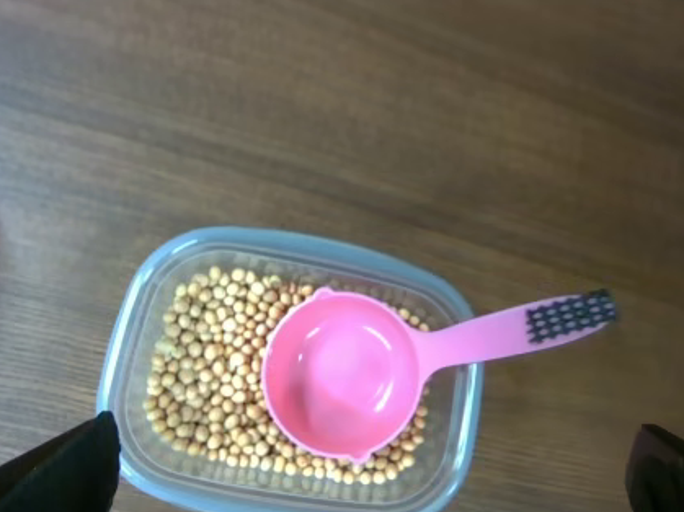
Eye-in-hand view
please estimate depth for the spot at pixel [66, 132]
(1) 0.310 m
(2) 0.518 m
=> 1
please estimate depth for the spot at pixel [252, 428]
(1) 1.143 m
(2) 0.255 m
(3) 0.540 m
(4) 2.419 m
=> 2
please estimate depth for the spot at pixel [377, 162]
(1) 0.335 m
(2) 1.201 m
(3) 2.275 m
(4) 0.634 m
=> 1
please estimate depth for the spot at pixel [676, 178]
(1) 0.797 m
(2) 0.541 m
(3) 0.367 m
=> 3
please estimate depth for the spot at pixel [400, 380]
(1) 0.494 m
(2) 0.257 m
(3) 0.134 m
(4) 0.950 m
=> 2
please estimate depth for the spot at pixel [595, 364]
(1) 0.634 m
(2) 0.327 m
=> 2
